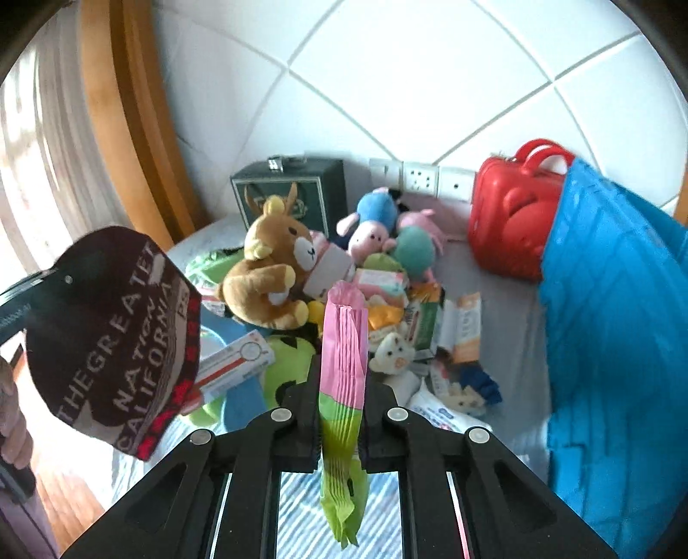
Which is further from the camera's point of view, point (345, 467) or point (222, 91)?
point (222, 91)

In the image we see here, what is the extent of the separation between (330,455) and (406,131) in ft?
2.16

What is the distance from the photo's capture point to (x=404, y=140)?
56.0 cm

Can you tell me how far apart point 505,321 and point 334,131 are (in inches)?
23.60

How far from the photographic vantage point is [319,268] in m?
0.37

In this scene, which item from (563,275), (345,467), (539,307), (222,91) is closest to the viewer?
(345,467)

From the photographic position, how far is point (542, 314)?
1.352 feet

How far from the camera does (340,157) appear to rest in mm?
652

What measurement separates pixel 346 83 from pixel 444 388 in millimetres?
680

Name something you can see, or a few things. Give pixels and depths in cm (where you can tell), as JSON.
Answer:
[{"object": "red case", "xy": [511, 223], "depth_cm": 40.8}, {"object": "blue crate", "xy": [623, 322]}, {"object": "brown teddy", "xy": [270, 267]}]

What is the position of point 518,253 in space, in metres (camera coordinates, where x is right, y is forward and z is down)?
(0.354, 0.439, -0.069)

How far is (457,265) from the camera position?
0.53 m

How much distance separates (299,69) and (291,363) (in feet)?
2.26

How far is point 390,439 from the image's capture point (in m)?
0.07

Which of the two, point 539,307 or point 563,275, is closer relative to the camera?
point 563,275

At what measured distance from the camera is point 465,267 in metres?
0.52

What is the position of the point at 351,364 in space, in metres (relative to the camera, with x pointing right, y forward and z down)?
(0.004, 0.084, 0.025)

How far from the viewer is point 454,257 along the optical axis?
21.46 inches
